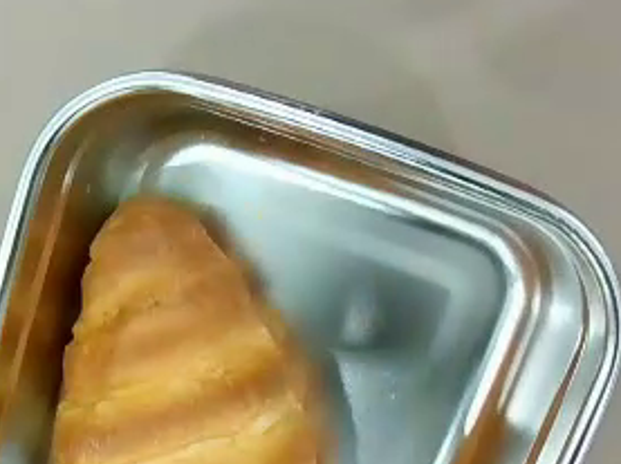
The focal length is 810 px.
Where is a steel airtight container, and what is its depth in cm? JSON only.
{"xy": [550, 292], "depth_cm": 18.6}
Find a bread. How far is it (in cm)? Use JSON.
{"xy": [191, 449], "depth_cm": 18.0}
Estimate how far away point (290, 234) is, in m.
0.20
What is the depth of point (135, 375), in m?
0.18
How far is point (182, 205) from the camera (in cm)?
20.5
